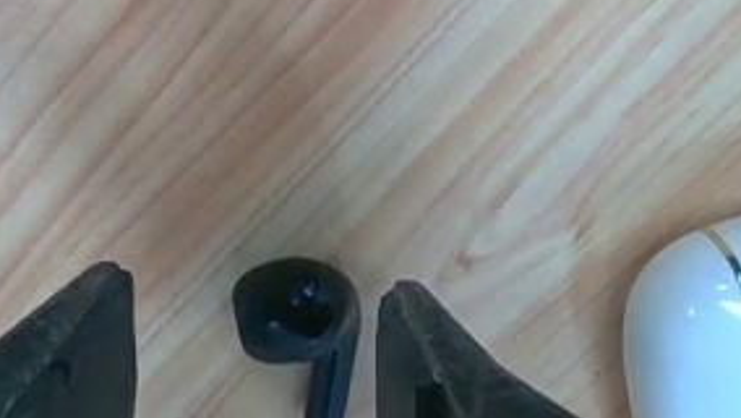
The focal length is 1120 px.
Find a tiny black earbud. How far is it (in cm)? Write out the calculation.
Position in the image: (296, 309)
Opposite edges: (246, 350), (353, 350)
Apparent size = 353 - 246 = 107 px
Actual size ≈ 1.6 cm
Distance = focal length · actual size / apparent size = 1120 · 1.6 / 107 = 16.7 cm
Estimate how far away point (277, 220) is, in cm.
16.5
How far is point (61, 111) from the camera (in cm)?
15.8
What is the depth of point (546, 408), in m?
0.097
